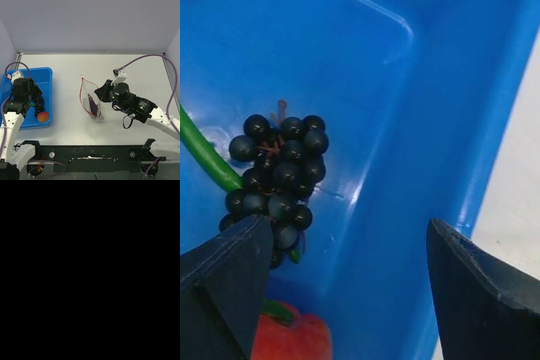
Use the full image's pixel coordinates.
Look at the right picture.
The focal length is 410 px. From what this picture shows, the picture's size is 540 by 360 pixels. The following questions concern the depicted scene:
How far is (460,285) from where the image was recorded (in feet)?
0.318

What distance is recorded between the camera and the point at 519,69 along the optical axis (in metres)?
0.233

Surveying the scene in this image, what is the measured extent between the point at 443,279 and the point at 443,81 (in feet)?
0.642

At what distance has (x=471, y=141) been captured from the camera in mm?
228

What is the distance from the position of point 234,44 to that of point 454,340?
0.277 meters

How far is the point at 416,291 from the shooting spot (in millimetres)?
222

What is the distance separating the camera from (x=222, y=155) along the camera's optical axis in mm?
301

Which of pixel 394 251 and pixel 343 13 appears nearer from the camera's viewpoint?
pixel 394 251

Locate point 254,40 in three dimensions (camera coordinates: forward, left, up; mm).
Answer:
(312, 81, 106)

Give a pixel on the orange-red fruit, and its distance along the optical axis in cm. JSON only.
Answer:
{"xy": [285, 359], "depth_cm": 24.2}

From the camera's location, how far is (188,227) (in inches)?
11.58

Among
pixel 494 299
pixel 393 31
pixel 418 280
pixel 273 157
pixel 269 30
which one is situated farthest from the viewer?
pixel 393 31

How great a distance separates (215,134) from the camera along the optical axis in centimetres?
30.1

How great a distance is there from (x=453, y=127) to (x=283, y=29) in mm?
161

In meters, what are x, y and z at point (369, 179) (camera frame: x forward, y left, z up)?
(0.330, -0.008, 0.000)

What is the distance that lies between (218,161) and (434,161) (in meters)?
0.150

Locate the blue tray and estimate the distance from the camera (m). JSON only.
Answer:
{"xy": [512, 90], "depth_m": 0.231}

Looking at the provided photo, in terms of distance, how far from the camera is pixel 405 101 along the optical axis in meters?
0.328

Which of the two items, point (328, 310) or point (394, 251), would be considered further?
point (328, 310)
